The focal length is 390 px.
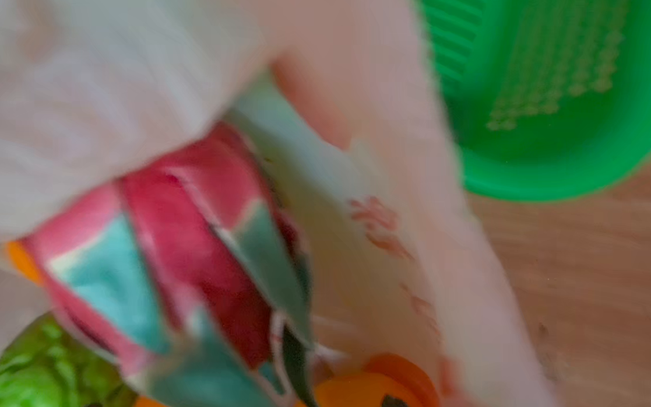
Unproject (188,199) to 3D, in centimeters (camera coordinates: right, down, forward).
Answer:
(-3.8, -0.1, 10.3)

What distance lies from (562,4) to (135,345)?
26.2 cm

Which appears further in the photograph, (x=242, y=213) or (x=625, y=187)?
(x=625, y=187)

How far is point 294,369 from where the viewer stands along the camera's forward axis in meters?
0.13

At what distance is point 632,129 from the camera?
0.561 feet

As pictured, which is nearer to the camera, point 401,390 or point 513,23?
point 401,390

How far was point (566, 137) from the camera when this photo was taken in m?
0.18

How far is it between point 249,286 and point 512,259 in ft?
0.63

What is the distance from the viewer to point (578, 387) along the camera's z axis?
0.816 feet

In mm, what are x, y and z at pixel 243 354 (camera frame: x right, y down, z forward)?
(-25, 41, 112)

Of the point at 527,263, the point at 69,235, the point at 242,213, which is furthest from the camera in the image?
the point at 527,263

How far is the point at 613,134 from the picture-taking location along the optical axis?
17.1 cm

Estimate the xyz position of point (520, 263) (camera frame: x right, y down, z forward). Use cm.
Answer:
(10.9, 3.3, 25.8)

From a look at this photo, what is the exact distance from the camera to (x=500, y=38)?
0.28 metres

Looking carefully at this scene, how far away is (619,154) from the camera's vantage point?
168 millimetres

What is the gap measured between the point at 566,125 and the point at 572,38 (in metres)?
0.06

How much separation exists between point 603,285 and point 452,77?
14.2 cm

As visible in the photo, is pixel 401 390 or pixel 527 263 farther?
pixel 527 263

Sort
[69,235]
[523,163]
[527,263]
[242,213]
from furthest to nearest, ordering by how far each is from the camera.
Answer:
[527,263]
[523,163]
[242,213]
[69,235]

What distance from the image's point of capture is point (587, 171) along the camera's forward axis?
164 mm

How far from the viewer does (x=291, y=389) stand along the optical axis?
4.96 inches

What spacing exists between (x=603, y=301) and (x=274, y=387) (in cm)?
22.2

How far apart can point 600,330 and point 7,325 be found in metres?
0.34
